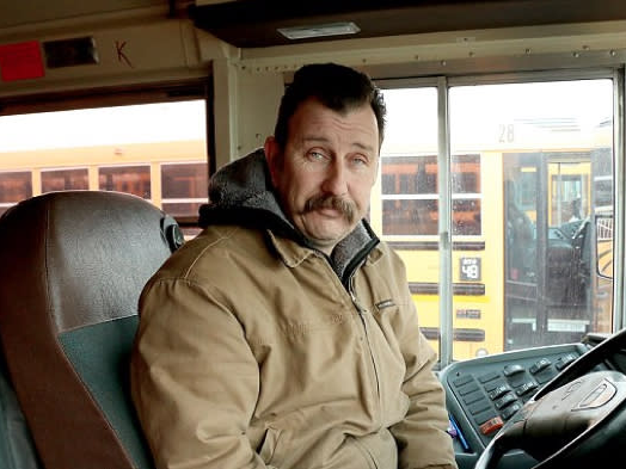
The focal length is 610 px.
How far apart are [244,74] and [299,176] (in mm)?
1767

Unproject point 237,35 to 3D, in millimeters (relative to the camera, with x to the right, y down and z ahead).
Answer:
(-348, -914, 2813)

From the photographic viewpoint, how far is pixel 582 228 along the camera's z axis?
2.91m

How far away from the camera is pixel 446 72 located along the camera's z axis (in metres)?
2.87

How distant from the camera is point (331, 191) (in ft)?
4.75

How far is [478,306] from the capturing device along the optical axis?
3089 mm

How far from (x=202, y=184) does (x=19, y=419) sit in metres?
2.14

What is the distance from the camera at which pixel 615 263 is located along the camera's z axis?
283 cm

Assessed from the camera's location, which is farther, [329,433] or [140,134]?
[140,134]

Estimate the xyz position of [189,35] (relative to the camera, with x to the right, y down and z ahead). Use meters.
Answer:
(-0.62, -1.00, 3.06)

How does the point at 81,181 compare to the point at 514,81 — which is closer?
the point at 514,81

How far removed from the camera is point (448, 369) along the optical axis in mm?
2378

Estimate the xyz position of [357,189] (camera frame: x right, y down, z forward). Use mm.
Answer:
(109, -111, 1505)

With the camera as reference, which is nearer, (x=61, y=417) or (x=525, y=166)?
(x=61, y=417)

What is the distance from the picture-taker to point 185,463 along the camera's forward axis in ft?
3.66

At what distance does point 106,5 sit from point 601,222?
2.69 meters

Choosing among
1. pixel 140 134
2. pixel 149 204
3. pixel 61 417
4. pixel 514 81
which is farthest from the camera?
pixel 140 134

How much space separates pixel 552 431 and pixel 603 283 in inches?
72.2

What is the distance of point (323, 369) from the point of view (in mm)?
1345

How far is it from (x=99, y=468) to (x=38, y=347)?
0.85 ft

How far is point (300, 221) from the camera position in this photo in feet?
4.81

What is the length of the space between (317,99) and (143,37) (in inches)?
79.6

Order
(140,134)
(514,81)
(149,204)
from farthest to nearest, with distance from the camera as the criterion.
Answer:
(140,134), (514,81), (149,204)
